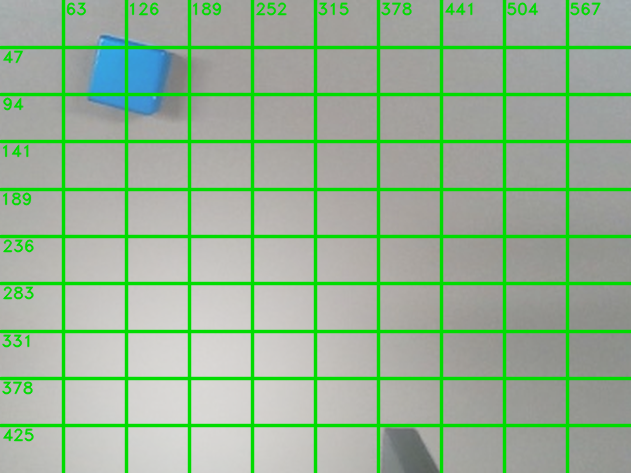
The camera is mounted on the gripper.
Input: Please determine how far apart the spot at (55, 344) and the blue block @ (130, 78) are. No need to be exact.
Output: approx. 0.25 m
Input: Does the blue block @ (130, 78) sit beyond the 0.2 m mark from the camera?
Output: yes
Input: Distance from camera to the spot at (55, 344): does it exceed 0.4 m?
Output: yes
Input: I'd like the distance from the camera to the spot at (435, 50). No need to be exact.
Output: approx. 0.55 m
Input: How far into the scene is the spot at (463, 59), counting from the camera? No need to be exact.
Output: approx. 0.55 m
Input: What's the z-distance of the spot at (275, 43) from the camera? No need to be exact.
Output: approx. 0.53 m
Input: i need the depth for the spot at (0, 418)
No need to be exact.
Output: approx. 0.59 m
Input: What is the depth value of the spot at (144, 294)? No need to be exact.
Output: approx. 0.57 m
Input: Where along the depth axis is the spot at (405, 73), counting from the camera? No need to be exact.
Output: approx. 0.55 m
